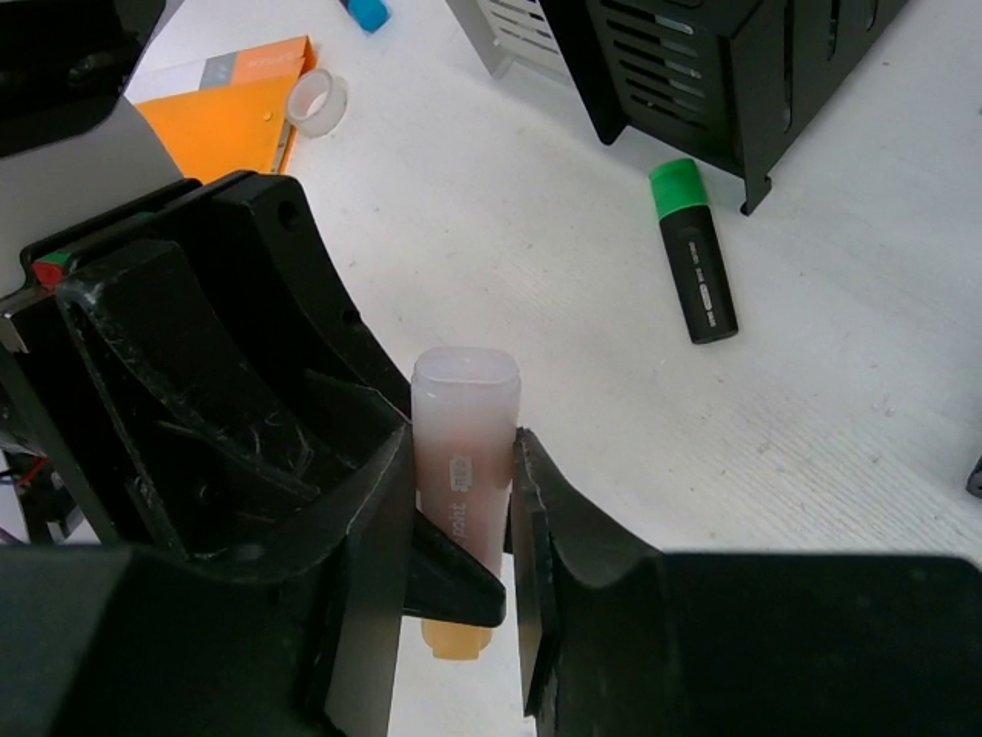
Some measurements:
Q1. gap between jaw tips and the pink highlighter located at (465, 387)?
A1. ~2.7 cm

